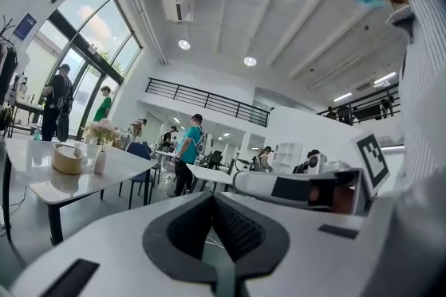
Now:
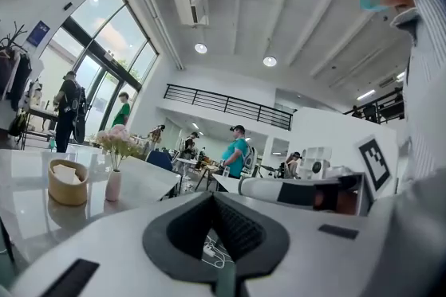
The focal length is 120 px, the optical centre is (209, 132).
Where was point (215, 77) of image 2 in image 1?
[196, 73]
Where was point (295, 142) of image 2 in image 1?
[270, 138]
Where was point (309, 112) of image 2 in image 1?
[285, 111]
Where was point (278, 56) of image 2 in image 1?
[258, 57]
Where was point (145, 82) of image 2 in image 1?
[127, 75]
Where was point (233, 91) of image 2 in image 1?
[213, 88]
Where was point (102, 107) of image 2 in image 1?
[84, 100]
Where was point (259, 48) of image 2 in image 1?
[241, 48]
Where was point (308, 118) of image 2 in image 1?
[285, 116]
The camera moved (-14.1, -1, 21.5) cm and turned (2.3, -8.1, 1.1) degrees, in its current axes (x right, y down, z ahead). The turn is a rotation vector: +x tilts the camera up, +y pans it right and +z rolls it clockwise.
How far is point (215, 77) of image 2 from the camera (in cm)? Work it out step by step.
Match in image 1: (196, 73)
Lens distortion: small
Without the rotation = (196, 73) rotated by (-2.3, 8.1, -1.1) degrees = (212, 79)
Parallax in x = 212 − 215 = -3 px, too small to triangulate
Estimated depth ≈ 576.2 cm
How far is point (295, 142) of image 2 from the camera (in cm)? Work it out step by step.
Match in image 1: (270, 138)
Lens distortion: too large to triangulate
Estimated depth ≈ 415.7 cm
